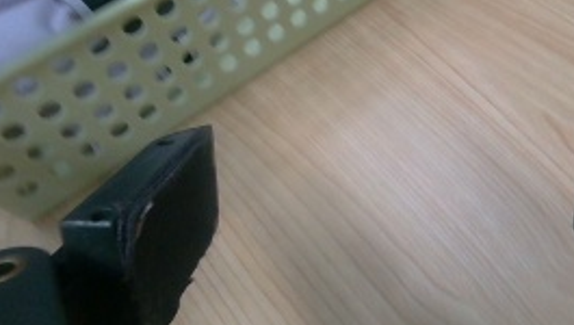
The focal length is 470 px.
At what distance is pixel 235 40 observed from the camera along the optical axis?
23.0cm

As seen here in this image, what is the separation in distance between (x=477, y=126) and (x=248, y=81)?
0.12 m

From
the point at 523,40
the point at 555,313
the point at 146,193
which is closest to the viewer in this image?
the point at 146,193

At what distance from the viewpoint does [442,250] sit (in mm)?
192

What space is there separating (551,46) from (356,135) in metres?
0.12

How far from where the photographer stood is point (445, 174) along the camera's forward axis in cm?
20.9

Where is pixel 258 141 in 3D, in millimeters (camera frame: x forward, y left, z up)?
(238, 13, 10)

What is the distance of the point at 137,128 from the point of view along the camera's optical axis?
23.3cm

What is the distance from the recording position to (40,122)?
20.0cm

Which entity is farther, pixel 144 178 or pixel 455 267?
pixel 455 267

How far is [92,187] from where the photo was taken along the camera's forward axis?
24.0 cm

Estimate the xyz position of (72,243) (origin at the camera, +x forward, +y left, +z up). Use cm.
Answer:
(6.7, 2.8, -1.1)

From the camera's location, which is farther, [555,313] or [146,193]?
[555,313]

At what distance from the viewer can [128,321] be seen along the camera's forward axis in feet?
0.23

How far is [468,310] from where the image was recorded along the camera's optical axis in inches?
7.02

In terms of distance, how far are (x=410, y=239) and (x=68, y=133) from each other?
155 mm

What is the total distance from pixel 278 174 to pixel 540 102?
0.13 meters

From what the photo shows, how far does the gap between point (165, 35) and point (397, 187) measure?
12.0cm

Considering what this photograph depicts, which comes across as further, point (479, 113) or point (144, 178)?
point (479, 113)

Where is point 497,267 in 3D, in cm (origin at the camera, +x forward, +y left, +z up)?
(18.4, -8.5, -4.3)

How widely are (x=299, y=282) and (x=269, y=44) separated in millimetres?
122

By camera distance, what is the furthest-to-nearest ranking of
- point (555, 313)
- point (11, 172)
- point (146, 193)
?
point (11, 172) → point (555, 313) → point (146, 193)

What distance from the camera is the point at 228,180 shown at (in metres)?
0.23
